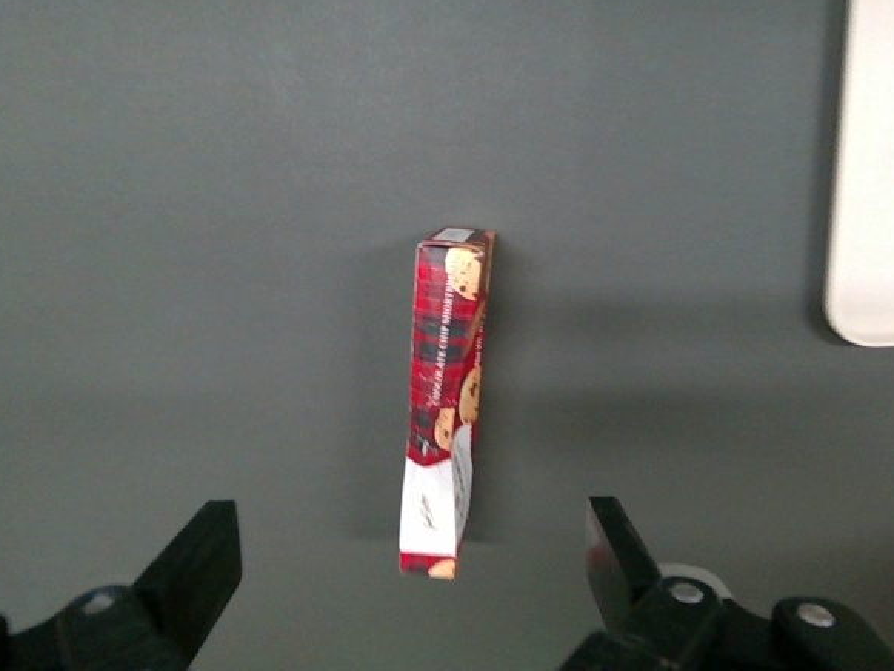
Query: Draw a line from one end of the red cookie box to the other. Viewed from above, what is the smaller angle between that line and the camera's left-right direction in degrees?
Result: 86
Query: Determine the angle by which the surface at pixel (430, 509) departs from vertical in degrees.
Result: 87
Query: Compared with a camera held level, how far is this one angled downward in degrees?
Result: 73
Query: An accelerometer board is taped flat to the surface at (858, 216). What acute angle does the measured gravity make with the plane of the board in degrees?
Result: 90
